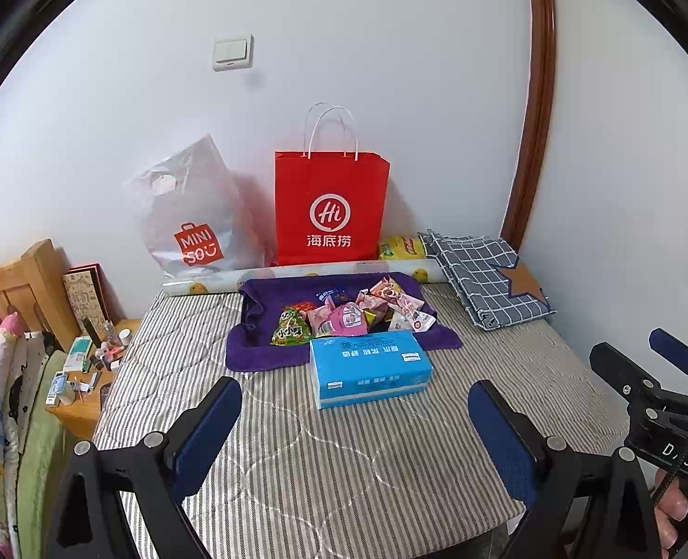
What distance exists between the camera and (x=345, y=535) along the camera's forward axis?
0.677ft

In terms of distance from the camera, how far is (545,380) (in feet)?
1.313

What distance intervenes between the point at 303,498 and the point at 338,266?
0.454 meters

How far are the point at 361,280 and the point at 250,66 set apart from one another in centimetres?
55.2

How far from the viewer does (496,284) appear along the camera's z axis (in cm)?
61.4

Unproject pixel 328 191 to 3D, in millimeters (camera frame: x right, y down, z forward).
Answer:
(-33, -179, 565)

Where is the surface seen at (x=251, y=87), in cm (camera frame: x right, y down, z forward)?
(-20.7, -42.7, 50.7)

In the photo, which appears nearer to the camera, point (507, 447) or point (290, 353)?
point (507, 447)

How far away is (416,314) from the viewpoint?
0.487 metres

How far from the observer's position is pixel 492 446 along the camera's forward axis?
0.255 feet

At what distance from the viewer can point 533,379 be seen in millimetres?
404

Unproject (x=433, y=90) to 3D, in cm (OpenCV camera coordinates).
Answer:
(21.2, -47.0, 57.1)

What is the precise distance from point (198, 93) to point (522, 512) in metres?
0.928

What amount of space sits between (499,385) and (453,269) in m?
0.277

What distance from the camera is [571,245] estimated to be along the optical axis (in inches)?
22.72

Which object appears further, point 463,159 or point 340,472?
point 463,159

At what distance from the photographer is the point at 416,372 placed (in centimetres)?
35.6

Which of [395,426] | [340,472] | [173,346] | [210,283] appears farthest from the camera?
[210,283]

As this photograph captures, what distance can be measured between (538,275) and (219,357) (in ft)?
2.770

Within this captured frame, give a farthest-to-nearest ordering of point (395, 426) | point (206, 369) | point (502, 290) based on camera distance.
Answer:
point (502, 290), point (206, 369), point (395, 426)

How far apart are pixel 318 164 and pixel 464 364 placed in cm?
45.8

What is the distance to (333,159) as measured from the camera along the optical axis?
1.736 ft

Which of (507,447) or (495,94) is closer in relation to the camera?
(507,447)
